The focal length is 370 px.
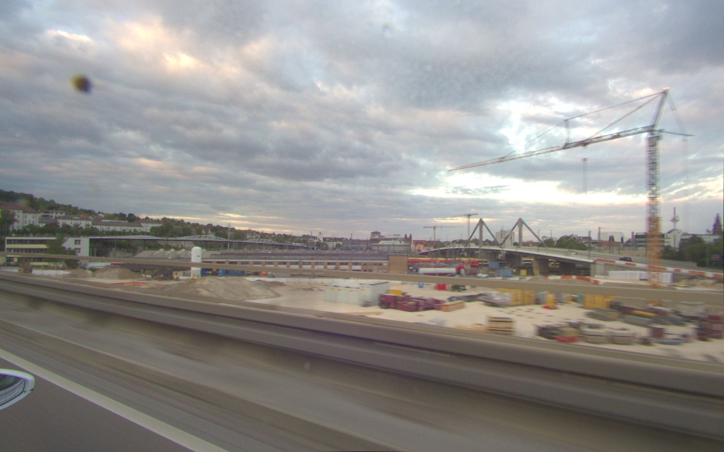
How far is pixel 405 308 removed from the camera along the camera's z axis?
56.7 metres

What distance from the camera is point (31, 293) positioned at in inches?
259

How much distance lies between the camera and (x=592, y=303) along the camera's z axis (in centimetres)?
5267

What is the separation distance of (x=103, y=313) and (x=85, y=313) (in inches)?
24.3

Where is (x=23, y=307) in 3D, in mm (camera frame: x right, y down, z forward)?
(-6144, 1310, 6706)

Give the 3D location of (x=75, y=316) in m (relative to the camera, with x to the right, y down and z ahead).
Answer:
(-4.74, 1.33, 6.11)

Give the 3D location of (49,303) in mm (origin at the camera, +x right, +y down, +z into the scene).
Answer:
(-5413, 1179, 6407)

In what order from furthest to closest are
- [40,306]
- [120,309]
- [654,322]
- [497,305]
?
[497,305] > [654,322] > [40,306] > [120,309]

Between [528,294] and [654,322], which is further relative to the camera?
[528,294]

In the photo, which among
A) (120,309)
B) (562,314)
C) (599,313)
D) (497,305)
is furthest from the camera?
(497,305)

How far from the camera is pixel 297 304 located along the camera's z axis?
61787mm

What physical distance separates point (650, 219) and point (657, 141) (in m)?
12.2

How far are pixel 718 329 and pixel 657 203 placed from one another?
2972cm

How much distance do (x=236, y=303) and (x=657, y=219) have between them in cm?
6737

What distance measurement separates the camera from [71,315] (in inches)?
242

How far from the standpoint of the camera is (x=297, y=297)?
69058 millimetres

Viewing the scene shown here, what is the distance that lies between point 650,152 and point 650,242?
45.8 ft

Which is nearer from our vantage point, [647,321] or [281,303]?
[647,321]

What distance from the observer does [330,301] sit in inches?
2570

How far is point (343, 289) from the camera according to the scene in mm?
64268

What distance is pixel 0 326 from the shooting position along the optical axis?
19.6ft

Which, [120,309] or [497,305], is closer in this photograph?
[120,309]

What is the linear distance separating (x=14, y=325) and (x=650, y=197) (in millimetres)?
75197
